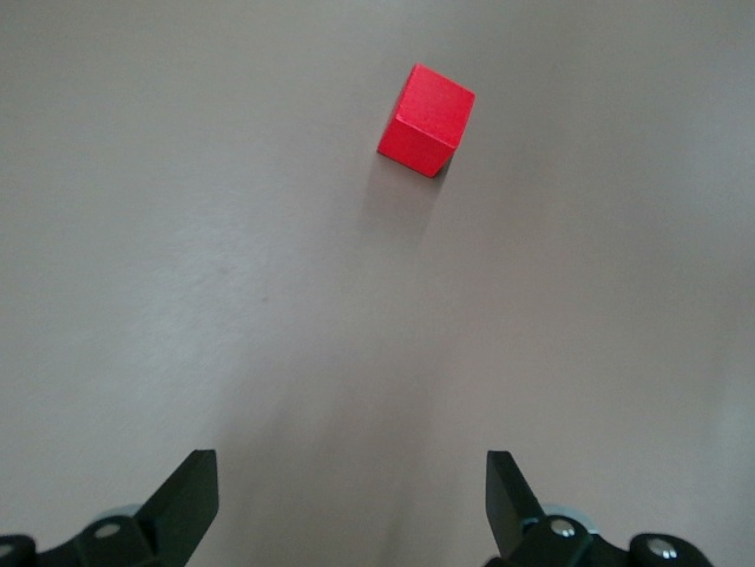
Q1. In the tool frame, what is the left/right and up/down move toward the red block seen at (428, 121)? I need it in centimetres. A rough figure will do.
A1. The in-plane displacement from the gripper axis to the red block seen at (428, 121) amounts to 4 cm to the right and 16 cm up.

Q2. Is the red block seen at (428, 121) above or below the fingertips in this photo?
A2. The red block seen at (428, 121) appears above the fingertips in the photo.

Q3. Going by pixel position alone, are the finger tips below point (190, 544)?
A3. No.

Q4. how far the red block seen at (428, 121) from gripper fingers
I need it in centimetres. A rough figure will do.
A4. Around 23 cm to the red block seen at (428, 121).

